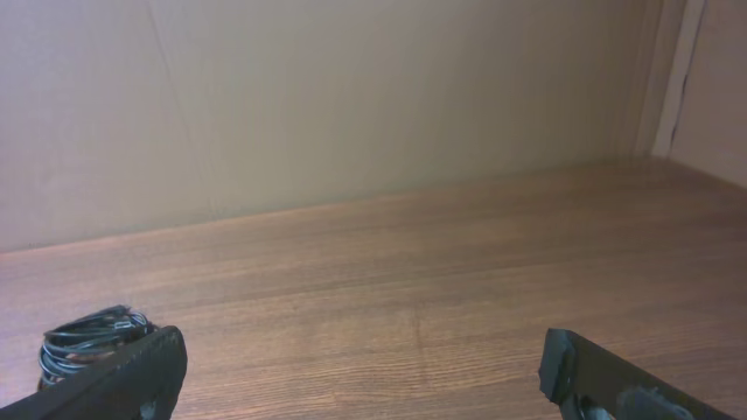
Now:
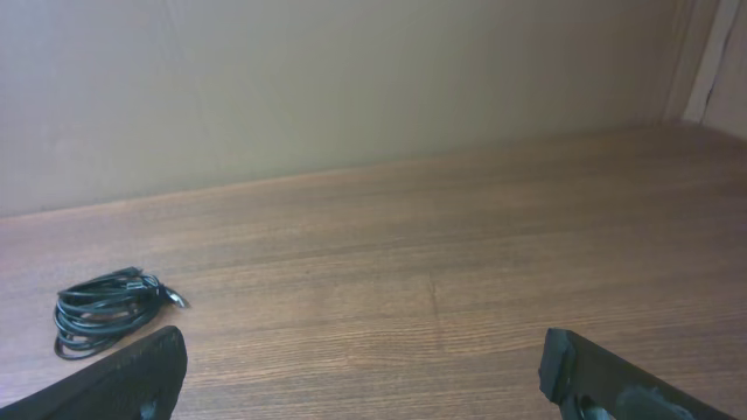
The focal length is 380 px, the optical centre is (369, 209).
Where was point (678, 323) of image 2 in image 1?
[650, 353]
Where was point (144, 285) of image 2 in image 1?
[132, 323]
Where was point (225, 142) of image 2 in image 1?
[216, 179]
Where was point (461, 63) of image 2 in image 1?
[443, 104]
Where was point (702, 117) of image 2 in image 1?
[668, 152]
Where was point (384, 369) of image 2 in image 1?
[370, 405]
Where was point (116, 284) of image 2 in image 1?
[103, 323]
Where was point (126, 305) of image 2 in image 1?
[113, 344]
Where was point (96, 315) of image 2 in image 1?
[82, 356]
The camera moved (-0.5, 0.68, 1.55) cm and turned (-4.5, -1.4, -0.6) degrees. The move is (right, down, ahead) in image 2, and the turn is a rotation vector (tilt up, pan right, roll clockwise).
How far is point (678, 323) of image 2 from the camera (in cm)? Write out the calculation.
Match in image 1: (650, 353)
Lens distortion: small
Corrected for the turn = (650, 353) rotated by (4.5, 1.4, 0.6) degrees = (655, 325)
Shift in x = 655 - 678 = -23 px
Pixels from centre = 655 - 369 = 286 px
Depth = (focal length × move right - pixels from centre × move ahead) / shift = (380 × (-0.5) - 286 × 1.55) / (-23) = (-190 - 443.3) / (-23) = -633.3 / (-23) = 27.5 cm
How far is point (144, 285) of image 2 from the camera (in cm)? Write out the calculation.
Match in image 1: (132, 323)
Lens distortion: small
Corrected for the turn = (132, 323) rotated by (4.5, 1.4, 0.6) degrees = (148, 287)
Shift in x = 148 - 144 = 4 px, too small to triangulate
Depth ≈ 37.8 cm
